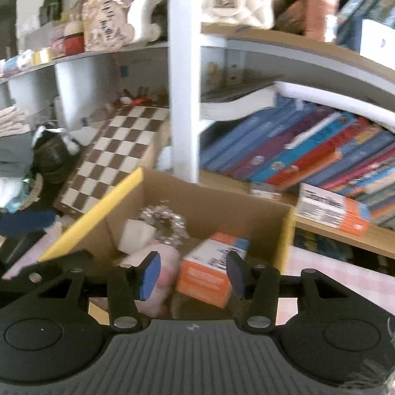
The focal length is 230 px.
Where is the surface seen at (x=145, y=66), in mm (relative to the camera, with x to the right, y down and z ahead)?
(-159, -411, 615)

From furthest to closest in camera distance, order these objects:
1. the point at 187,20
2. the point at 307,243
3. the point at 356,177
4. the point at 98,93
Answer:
the point at 98,93 → the point at 307,243 → the point at 356,177 → the point at 187,20

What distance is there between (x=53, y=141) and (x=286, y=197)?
47.6 centimetres

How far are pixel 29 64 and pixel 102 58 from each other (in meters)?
0.252

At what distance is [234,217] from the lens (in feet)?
1.063

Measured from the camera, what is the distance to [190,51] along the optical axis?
26.7 centimetres

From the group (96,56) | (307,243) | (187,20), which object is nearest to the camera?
(187,20)

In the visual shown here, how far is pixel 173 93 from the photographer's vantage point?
31.7 centimetres

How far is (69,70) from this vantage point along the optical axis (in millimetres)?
490

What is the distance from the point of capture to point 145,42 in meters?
0.320

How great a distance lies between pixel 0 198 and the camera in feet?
1.065

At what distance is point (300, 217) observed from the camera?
14.82 inches

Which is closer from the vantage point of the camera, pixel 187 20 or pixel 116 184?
pixel 187 20

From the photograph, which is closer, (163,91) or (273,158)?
(273,158)

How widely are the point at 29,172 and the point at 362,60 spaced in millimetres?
626

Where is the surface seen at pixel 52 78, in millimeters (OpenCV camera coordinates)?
(-623, -522, 738)

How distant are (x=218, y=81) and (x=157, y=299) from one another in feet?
1.527

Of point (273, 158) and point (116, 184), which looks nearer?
point (116, 184)

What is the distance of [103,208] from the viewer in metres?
0.283

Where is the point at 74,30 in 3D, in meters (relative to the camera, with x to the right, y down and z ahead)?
(-0.283, -0.395, 0.365)

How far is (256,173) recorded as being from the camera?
0.432 meters

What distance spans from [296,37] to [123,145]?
34.4 centimetres

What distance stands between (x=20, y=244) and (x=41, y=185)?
0.141m
